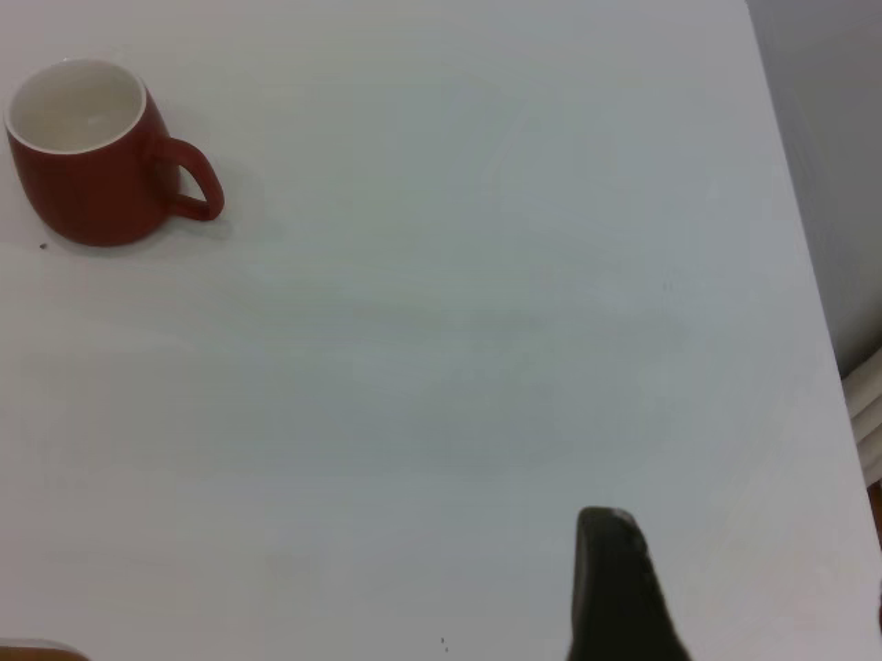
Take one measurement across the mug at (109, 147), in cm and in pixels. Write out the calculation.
Actual size ≈ 11.1 cm
Opposite edges: (84, 59), (136, 240)
Size in pixels = sqrt((136 - 84)^2 + (240 - 59)^2) = 188 px
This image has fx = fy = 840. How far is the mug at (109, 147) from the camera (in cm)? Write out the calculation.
Depth = focal length * actual size / size in pixels = 840 * 11.1 / 188 = 49.6 cm
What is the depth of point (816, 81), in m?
0.794
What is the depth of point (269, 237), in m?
0.561
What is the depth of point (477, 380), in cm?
51.7
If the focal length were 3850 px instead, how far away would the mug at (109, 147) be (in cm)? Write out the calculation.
Depth = focal length * actual size / size in pixels = 3850 * 11.1 / 188 = 227.3 cm
